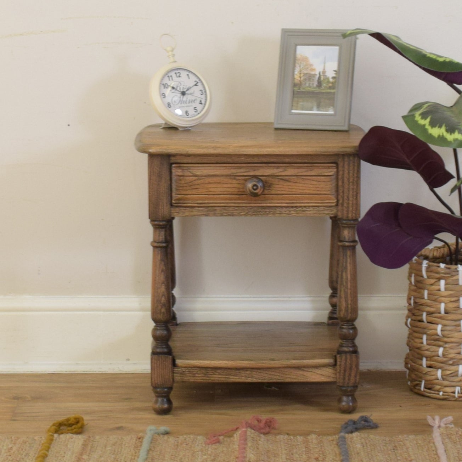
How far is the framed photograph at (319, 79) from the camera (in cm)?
290.9
